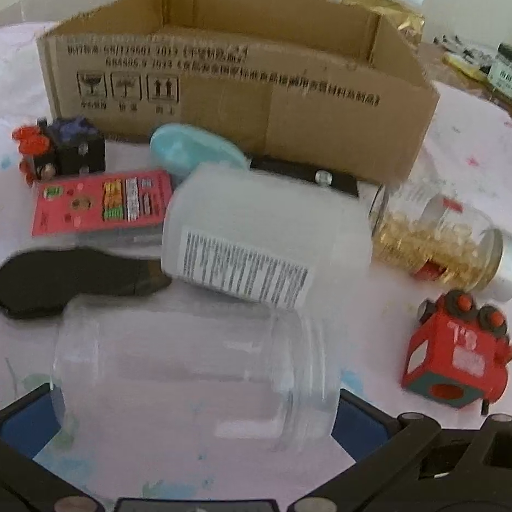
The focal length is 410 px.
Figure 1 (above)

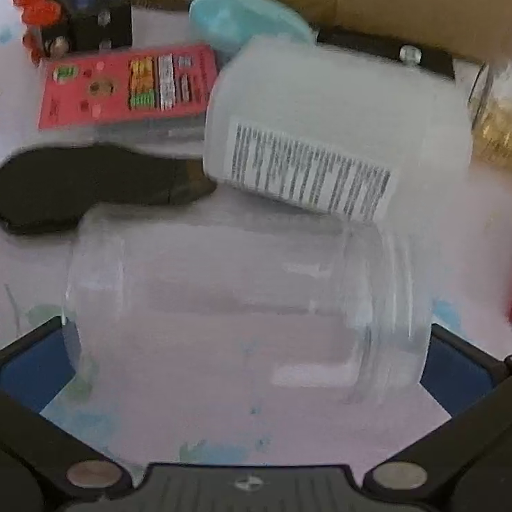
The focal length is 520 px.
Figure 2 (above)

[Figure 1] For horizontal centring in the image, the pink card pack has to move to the right.
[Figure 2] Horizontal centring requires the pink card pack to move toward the right.
